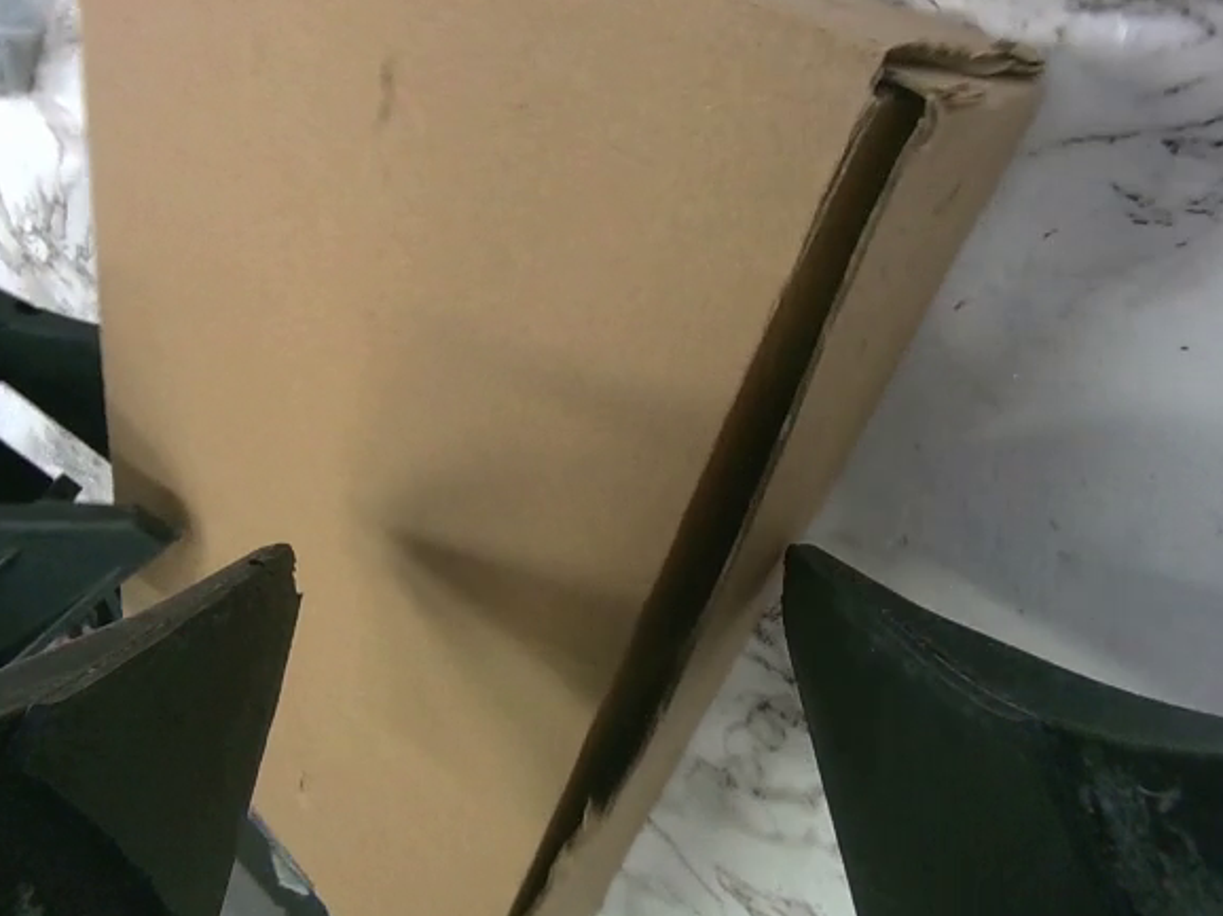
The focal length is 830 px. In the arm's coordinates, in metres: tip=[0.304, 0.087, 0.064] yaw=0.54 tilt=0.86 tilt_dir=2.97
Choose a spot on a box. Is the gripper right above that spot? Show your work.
Box: pixel (523, 259)
Going straight down, the gripper lands at: (537, 563)
Gap right in the picture ~ 0.012 m
Gap up in the picture ~ 0.056 m
Picture right, in the arm's axes = (cos(yaw), sin(yaw)) = (cos(0.54), sin(0.54)) = (0.858, 0.514)
Picture up, in the arm's axes = (-sin(yaw), cos(yaw)) = (-0.514, 0.858)
Move = gap right * picture right + gap up * picture up = 0.012 * (0.858, 0.514) + 0.056 * (-0.514, 0.858) = (-0.018, 0.054) m
Goal = tip + move = (0.304, 0.087) + (-0.018, 0.054) = (0.286, 0.141) m
Distance to move = sqrt((-0.018)**2 + 0.054**2) = 0.057 m
Lined up (within 0.02 m)? 0.057 >= 0.02, so no
